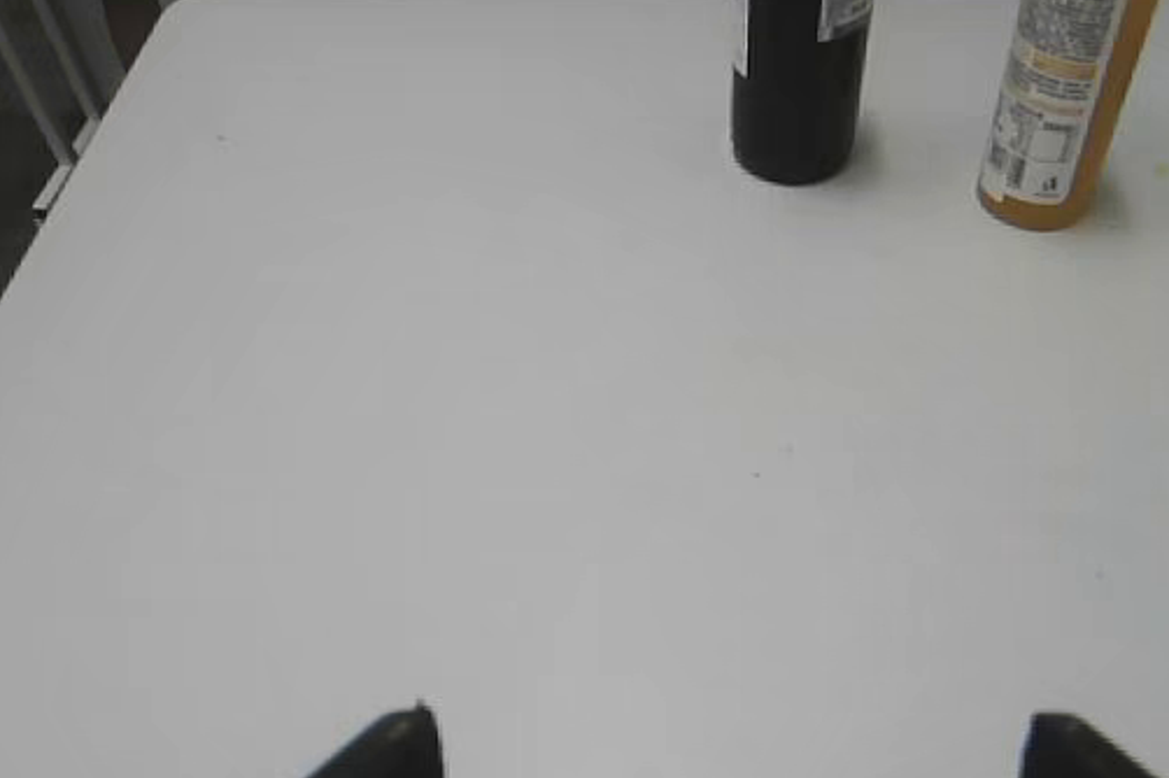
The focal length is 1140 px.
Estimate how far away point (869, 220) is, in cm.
53.6
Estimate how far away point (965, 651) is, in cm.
38.7
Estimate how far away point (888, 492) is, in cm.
43.2
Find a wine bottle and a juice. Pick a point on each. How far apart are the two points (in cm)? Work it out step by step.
Wine bottle: pixel (799, 66), depth ≈ 50.5 cm
Juice: pixel (1067, 85), depth ≈ 47.3 cm
Offset across the image ≈ 10.9 cm
Depth offset = 50.5 - 47.3 = 3.2 cm
Total distance = √(offset across the image² + depth offset²) = √(10.9² + 3.2²) = 11.4 cm
